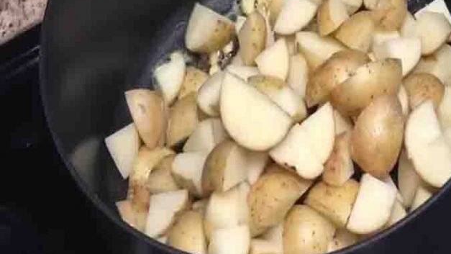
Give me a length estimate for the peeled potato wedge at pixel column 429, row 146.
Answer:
It comes to about 5 cm.
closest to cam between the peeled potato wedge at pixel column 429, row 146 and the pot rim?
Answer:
Pretty sure it's the pot rim.
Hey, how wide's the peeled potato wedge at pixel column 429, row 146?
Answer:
Around 2 cm, I'd say.
